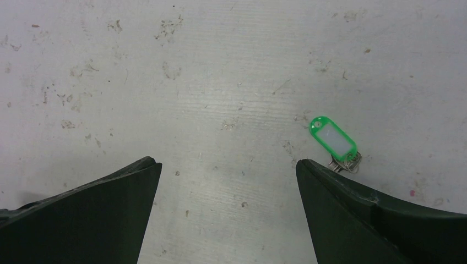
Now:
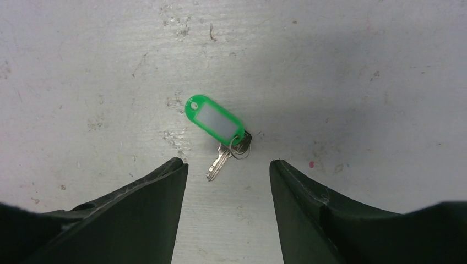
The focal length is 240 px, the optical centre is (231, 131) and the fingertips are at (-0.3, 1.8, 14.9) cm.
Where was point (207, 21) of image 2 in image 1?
[343, 65]
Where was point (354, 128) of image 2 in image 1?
[456, 167]
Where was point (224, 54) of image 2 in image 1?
[351, 90]
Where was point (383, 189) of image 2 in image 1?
out of view
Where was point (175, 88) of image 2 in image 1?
[305, 108]
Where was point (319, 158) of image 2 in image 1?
[420, 188]
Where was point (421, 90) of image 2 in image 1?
out of view
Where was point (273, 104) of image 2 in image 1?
[385, 134]
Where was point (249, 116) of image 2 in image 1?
[361, 140]
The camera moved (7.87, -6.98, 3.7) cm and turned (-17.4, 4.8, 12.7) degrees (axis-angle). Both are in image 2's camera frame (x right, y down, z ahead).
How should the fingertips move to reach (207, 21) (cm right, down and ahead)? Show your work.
Same point in image 1: (343, 65)
Lens distortion: small
With the camera's turn undone = (343, 65) rotated by (17.4, -4.8, -12.7) degrees = (307, -44)
Parallax in x = 307 - 207 = 100 px
Pixels from centre = 307 - 231 = 76 px
Depth = (focal length × move right - pixels from centre × move ahead) / parallax = (240 × 7.87 - 76 × 3.7) / 100 = (1888.8 - 281.2) / 100 = 1607.6 / 100 = 16.1 cm
Right of the camera ≈ -1.7 cm
Down from the camera ≈ -7.5 cm
From the fingertips = (right, down, depth) - fingertips = (-1.7, -7.5, 16.1) - (-0.3, 1.8, 14.9) = (-1.4, -9.3, 1.2) cm
Between the fingers? no
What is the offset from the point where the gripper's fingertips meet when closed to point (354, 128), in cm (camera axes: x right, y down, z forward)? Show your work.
Same point in image 1: (456, 167)
Lens distortion: small
With the camera's turn undone = (456, 167) rotated by (17.4, -4.8, -12.7) degrees = (421, 48)
Parallax in y = 48 - 128 = -80 px
Pixels from centre = 48 - 131 = -83 px
Depth = (focal length × move down - pixels from centre × move ahead) / parallax = (240 × (-6.98) - (-83) × 3.7) / (-80) = (-1675.2 - (-307.1)) / (-80) = -1368.1 / (-80) = 17.1 cm
Right of the camera = (x - centre x) × depth / focal length = (354 - 231) × 17.1 / 240 = 8.8 cm
Down from the camera = (y - centre y) × depth / focal length = (128 - 131) × 17.1 / 240 = -0.2 cm
From the fingertips = (right, down, depth) - fingertips = (8.8, -0.2, 17.1) - (-0.3, 1.8, 14.9) = (9.1, -2.0, 2.2) cm
Between the fingers? no
